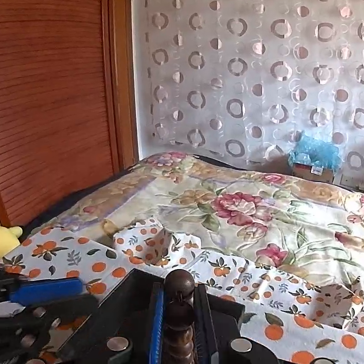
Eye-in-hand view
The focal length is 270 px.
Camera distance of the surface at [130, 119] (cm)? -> Around 227.0 centimetres.
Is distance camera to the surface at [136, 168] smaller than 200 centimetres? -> yes
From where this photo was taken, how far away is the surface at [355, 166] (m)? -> Somewhere near 1.666 metres.
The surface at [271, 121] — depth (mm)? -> That's 1881 millimetres.
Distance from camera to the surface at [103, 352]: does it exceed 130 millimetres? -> no
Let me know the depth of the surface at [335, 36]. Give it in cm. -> Roughly 143.3 centimetres from the viewpoint.
